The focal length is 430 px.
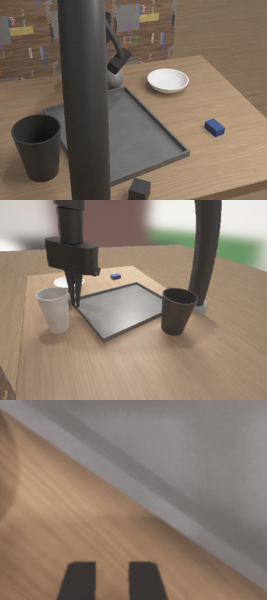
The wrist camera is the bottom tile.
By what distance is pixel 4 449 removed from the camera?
0.116 metres

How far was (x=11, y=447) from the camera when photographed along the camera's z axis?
11.5cm

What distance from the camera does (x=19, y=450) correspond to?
116 millimetres

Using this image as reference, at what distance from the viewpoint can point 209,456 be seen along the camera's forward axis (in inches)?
4.42

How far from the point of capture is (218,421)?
0.353ft

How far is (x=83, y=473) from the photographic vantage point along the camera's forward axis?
0.119m
